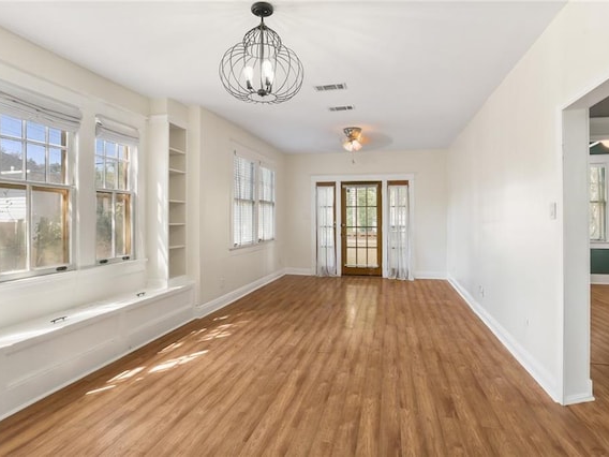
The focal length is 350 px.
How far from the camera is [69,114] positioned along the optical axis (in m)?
3.35

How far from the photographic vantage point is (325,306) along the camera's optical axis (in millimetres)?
5370

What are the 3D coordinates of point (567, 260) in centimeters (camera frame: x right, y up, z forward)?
(187, -22, 247)

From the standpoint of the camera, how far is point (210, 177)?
507 cm

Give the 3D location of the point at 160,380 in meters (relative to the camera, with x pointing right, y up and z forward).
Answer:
(-1.19, -1.26, 2.94)

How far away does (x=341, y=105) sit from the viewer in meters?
4.63

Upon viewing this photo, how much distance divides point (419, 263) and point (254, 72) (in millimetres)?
5629

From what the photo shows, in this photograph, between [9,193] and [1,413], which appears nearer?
[1,413]

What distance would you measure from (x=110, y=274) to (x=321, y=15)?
10.8ft

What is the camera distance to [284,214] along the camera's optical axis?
27.2 ft

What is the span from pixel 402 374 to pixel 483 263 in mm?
2381

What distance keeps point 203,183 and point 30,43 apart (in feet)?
7.46

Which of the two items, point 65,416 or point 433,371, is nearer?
point 65,416

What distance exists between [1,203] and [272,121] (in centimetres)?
355

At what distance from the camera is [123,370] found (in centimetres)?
315

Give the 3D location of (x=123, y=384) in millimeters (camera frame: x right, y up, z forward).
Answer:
(-1460, -1262, 2881)

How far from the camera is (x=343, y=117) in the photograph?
203 inches

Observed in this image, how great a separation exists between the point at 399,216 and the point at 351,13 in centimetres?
559

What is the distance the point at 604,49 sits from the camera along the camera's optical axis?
200 centimetres

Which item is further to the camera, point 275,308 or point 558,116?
point 275,308

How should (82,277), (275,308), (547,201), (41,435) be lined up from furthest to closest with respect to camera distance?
(275,308)
(82,277)
(547,201)
(41,435)

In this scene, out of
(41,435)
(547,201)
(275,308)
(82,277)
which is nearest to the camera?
(41,435)

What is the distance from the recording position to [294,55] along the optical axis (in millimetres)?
3194
